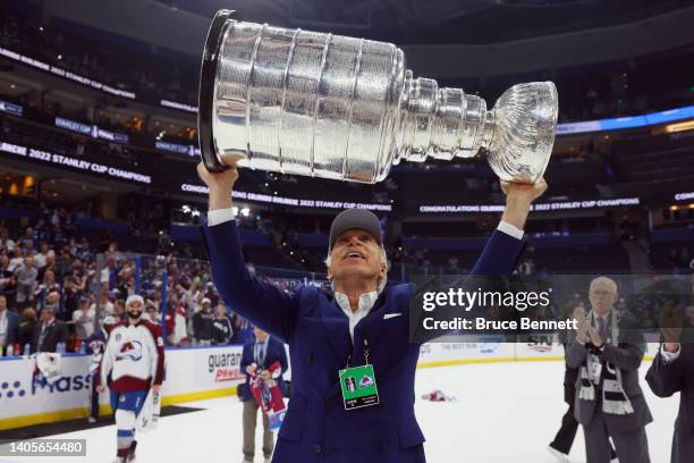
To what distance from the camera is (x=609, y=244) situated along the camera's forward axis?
29.2m

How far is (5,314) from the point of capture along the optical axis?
7883mm

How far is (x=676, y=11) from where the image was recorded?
88.8 feet

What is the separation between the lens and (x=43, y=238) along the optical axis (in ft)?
55.5

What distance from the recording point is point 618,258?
2822 centimetres

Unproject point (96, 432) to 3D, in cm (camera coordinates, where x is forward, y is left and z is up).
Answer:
(721, 306, -247)

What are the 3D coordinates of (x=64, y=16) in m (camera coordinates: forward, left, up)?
(25.52, 12.28, 9.32)

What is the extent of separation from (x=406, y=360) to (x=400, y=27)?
30.0 metres

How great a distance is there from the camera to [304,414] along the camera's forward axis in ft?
5.19

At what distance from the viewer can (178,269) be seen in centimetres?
972

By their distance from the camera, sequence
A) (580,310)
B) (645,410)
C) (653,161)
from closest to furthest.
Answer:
(580,310) < (645,410) < (653,161)

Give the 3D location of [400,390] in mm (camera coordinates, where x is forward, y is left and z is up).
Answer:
(1610, -148, -436)

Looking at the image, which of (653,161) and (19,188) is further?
(653,161)

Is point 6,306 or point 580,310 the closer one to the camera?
point 580,310

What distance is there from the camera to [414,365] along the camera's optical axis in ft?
5.57

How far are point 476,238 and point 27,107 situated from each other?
836 inches

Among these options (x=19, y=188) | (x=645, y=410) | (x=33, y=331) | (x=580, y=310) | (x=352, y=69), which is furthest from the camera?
(x=19, y=188)

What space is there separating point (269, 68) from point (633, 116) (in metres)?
32.9

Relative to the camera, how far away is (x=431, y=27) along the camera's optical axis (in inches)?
1202

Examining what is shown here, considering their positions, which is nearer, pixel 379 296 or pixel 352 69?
pixel 352 69

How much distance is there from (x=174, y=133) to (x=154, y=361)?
2602 centimetres

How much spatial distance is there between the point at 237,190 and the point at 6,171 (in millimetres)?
9008

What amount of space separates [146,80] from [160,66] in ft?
4.46
